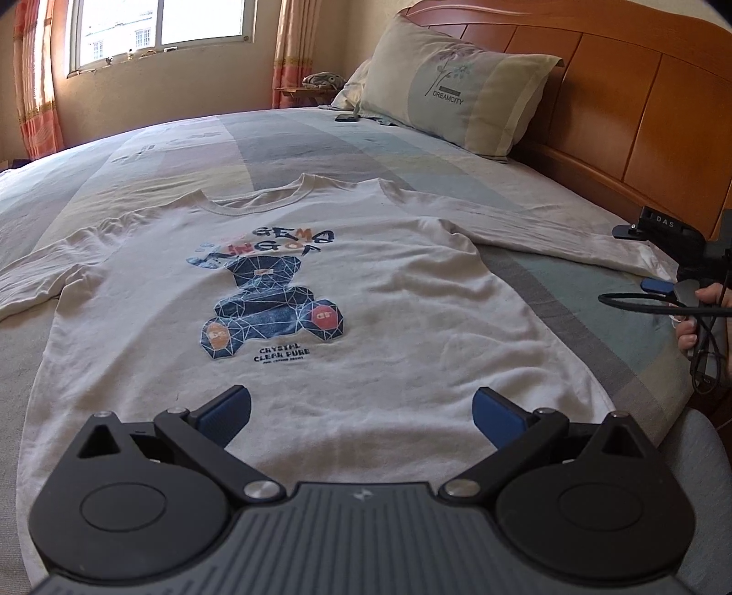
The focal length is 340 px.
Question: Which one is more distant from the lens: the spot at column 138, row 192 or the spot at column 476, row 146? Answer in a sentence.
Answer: My answer is the spot at column 476, row 146.

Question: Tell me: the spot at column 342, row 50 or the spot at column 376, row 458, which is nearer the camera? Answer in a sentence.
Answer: The spot at column 376, row 458 is in front.

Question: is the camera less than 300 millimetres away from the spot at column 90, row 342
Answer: yes

